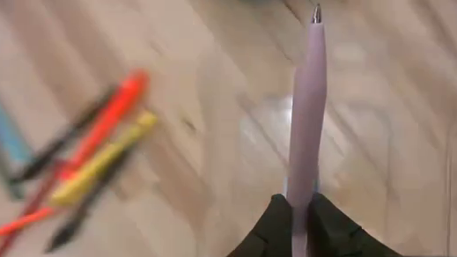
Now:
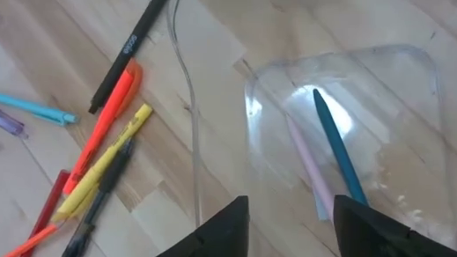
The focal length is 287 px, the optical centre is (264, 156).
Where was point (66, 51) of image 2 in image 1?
[75, 46]
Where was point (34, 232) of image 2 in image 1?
[23, 212]
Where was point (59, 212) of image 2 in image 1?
[54, 198]
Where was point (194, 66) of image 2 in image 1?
[199, 86]
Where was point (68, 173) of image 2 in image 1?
[64, 162]
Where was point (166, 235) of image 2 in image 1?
[155, 229]
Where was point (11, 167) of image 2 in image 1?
[3, 147]
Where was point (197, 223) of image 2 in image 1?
[184, 222]
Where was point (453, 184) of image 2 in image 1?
[388, 216]
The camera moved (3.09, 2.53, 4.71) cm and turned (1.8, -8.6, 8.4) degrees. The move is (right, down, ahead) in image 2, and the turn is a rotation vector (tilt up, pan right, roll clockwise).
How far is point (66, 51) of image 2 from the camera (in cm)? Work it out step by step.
In image 1: (75, 46)
Lens distortion: small
Corrected for the turn = (75, 46) rotated by (-1.8, 8.6, -8.4) degrees = (121, 88)
Shift in x = 121 − 66 = 55 px
Pixels from centre = 121 − 264 = -143 px
Depth = (focal length × move right − pixels from centre × move ahead) ÷ shift = (287 × 3.09 − (-143) × 4.71) ÷ 55 = (886.83 − (-673.53)) ÷ 55 = 1560.36 ÷ 55 = 28.4 cm
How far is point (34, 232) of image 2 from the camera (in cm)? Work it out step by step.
In image 1: (23, 212)
Lens distortion: small
Corrected for the turn = (23, 212) rotated by (-1.8, 8.6, -8.4) degrees = (97, 244)
Shift in x = 97 − 34 = 63 px
Pixels from centre = 97 − 264 = -167 px
Depth = (focal length × move right − pixels from centre × move ahead) ÷ shift = (287 × 3.09 − (-167) × 4.71) ÷ 63 = (886.83 − (-786.57)) ÷ 63 = 1673.4 ÷ 63 = 26.6 cm
